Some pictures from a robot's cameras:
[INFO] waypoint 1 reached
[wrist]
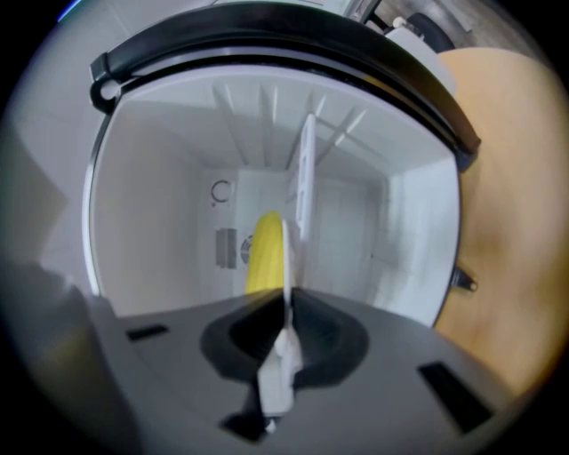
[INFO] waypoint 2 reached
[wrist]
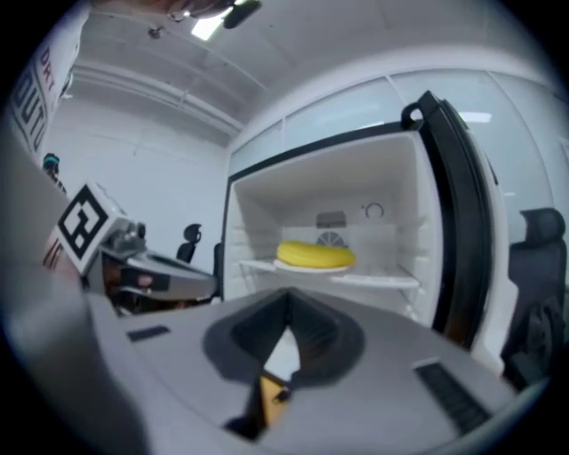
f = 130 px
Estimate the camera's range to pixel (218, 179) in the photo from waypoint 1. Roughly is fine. 0.24 m, roughly.
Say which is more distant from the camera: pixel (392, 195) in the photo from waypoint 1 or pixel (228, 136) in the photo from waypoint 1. Pixel (392, 195) in the photo from waypoint 1 is further away.
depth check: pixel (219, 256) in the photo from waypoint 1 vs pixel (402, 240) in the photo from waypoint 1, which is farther The farther one is pixel (219, 256) in the photo from waypoint 1.
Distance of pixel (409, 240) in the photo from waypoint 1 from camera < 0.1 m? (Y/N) N
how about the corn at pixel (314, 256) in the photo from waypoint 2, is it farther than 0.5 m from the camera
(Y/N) N
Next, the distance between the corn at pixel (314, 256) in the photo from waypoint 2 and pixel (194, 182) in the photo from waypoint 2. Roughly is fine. About 1.95 m.
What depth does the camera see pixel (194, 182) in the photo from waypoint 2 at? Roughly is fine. Its depth is about 1.54 m.
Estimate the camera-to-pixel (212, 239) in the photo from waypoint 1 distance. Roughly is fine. The depth is 0.25 m.
